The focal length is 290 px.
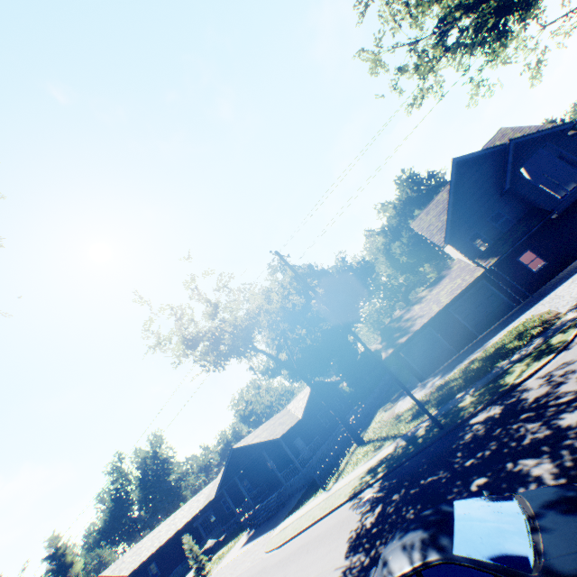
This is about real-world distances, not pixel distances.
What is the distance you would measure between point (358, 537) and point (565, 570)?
9.10 m

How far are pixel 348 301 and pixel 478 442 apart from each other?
157ft

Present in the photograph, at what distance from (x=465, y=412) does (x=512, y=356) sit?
3913 millimetres

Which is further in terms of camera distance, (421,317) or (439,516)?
(421,317)

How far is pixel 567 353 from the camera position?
33.3ft

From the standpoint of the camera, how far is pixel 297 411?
3219 cm

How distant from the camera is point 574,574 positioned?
340 cm

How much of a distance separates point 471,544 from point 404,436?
1292 cm

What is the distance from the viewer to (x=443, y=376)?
21047 mm

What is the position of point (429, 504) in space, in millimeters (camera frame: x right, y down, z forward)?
(4352, 6660, 8898)

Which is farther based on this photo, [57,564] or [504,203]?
[57,564]

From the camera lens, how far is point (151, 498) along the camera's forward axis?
76562mm

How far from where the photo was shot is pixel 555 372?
32.0 feet

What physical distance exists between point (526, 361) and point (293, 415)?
2456cm

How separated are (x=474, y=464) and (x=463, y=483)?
2.47ft

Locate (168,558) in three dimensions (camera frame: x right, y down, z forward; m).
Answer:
(-15.85, 35.57, 38.00)

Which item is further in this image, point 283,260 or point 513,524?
point 283,260

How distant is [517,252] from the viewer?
71.2 ft

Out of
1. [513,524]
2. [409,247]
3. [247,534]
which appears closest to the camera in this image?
[513,524]

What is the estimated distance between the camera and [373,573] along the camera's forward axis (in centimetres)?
541

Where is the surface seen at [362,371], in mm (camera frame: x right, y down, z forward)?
(13817, 15492, 53594)

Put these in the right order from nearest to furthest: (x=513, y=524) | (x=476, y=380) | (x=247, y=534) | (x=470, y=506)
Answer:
(x=513, y=524)
(x=470, y=506)
(x=476, y=380)
(x=247, y=534)

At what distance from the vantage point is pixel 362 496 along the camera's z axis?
13.6 m
